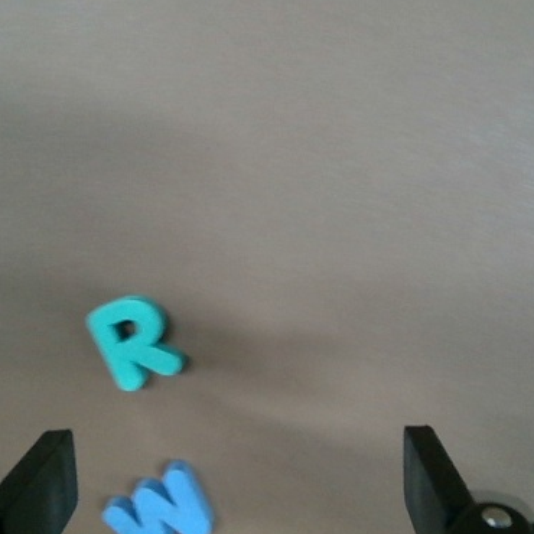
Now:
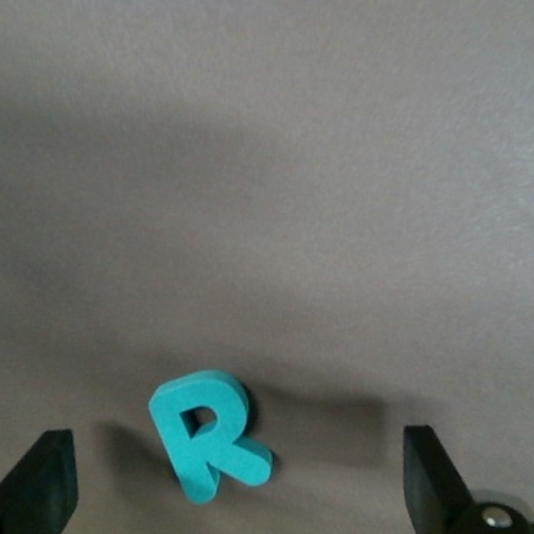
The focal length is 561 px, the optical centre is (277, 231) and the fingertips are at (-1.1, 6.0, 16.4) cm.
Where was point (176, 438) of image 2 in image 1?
[108, 342]
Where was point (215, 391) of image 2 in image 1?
[139, 310]
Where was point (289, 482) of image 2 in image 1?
[199, 375]
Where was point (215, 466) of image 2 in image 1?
[138, 362]
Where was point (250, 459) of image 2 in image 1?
[165, 357]
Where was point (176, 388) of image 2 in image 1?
[109, 308]
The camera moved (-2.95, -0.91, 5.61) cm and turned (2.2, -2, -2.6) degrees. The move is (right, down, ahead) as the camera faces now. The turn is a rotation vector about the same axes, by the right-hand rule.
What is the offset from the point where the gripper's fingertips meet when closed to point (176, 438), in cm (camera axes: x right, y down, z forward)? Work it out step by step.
In image 1: (108, 342)
Lens distortion: small
Without the rotation = (108, 342) rotated by (-2.2, 2, 2.6) degrees = (123, 356)
Parallax in y = 356 - 438 = -82 px
Pixels from centre = 356 - 231 = 125 px
Depth = (focal length · move down - pixels from centre · move ahead) / parallax = (561 · (-0.91) - 125 · 5.61) / (-82) = (-510.51 - 701.25) / (-82) = -1211.76 / (-82) = 14.8 cm
Right of the camera = (x - centre x) · depth / focal length = (176 - 277) · 14.8 / 561 = -2.7 cm
Down from the camera = (y - centre y) · depth / focal length = (438 - 231) · 14.8 / 561 = 5.5 cm
From the fingertips = (right, down, depth) - fingertips = (-2.7, 5.5, 14.8) - (-1.1, 6.0, 16.4) = (-1.6, -0.5, -1.6) cm
Is that point where the fingertips would close? yes
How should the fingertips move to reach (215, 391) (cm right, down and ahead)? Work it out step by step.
In image 1: (139, 310)
Lens distortion: small
Without the rotation = (139, 310) rotated by (-2.2, 2, 2.6) degrees = (155, 325)
Parallax in y = 325 - 391 = -66 px
Pixels from centre = 325 - 231 = 94 px
Depth = (focal length · move down - pixels from centre · move ahead) / parallax = (561 · (-0.91) - 94 · 5.61) / (-66) = (-510.51 - 527.34) / (-66) = -1037.85 / (-66) = 15.7 cm
Right of the camera = (x - centre x) · depth / focal length = (215 - 277) · 15.7 / 561 = -1.7 cm
Down from the camera = (y - centre y) · depth / focal length = (391 - 231) · 15.7 / 561 = 4.5 cm
From the fingertips = (right, down, depth) - fingertips = (-1.7, 4.5, 15.7) - (-1.1, 6.0, 16.4) = (-0.6, -1.5, -0.7) cm
Is that point where the fingertips would close? maybe
